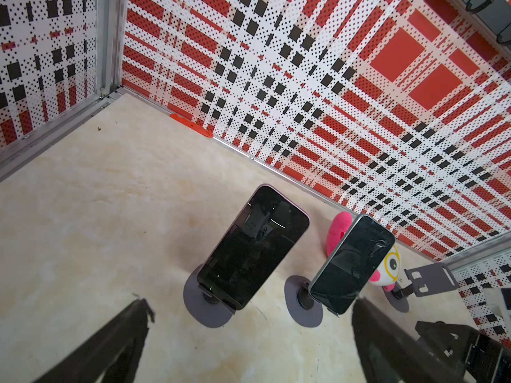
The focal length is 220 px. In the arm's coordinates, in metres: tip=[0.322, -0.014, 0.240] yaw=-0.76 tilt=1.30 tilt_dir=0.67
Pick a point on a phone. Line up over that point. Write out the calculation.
Phone: pixel (270, 225)
Spot straight below the gripper: below the picture
Gap right in the picture ≈ 0.065 m
Gap up in the picture ≈ 0.117 m
Picture right, in the arm's axes = (cos(yaw), sin(yaw)) = (cos(-0.76), sin(-0.76)) = (0.725, -0.689)
Picture up, in the arm's axes = (-sin(yaw), cos(yaw)) = (0.689, 0.725)
Move = gap right * picture right + gap up * picture up = 0.065 * (0.725, -0.689) + 0.117 * (0.689, 0.725) = (0.128, 0.040) m
New position = tip + move = (0.322, -0.014) + (0.128, 0.040) = (0.450, 0.026) m
Distance to move = sqrt(0.128^2 + 0.040^2) = 0.134 m
Lined up to begin with (within 0.02 m)? 0.134 >= 0.02, so no
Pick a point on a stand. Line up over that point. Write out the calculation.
Stand: pixel (206, 307)
Spot straight below the gripper: below the picture
Gap right in the picture ≈ 0.052 m
Gap up in the picture ≈ 0.081 m
Picture right, in the arm's axes = (cos(yaw), sin(yaw)) = (cos(-0.76), sin(-0.76)) = (0.725, -0.689)
Picture up, in the arm's axes = (-sin(yaw), cos(yaw)) = (0.689, 0.725)
Move = gap right * picture right + gap up * picture up = 0.052 * (0.725, -0.689) + 0.081 * (0.689, 0.725) = (0.094, 0.023) m
New position = tip + move = (0.322, -0.014) + (0.094, 0.023) = (0.416, 0.009) m
Distance to move = sqrt(0.094^2 + 0.023^2) = 0.097 m
Lined up to begin with (within 0.02 m)? 0.097 >= 0.02, so no
